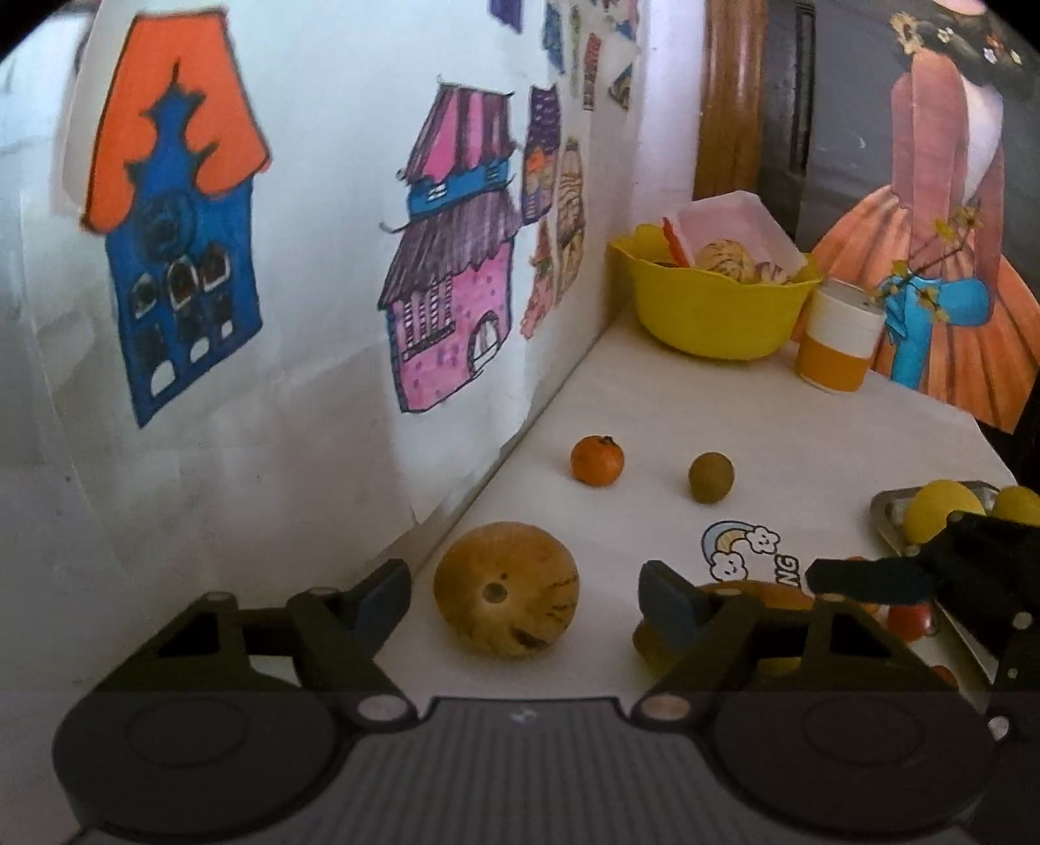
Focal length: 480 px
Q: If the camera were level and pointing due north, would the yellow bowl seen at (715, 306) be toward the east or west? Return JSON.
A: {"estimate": "east"}
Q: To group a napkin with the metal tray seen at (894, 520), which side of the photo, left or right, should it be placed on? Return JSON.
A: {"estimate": "right"}
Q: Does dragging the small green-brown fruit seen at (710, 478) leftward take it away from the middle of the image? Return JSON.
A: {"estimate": "no"}
